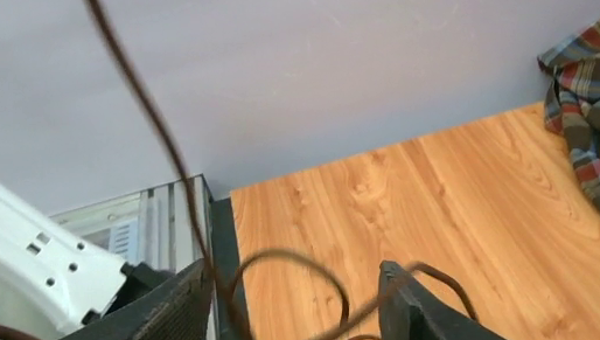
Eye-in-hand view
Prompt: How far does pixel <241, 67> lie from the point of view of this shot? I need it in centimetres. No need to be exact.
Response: 64 centimetres

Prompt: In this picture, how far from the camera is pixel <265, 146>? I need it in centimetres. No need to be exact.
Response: 72 centimetres

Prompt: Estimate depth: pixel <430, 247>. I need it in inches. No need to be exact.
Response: 22 inches

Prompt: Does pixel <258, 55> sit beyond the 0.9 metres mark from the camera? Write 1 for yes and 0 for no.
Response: 0

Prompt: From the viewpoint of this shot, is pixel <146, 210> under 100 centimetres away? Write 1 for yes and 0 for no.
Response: 1

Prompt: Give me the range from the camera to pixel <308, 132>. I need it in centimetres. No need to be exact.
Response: 71 centimetres

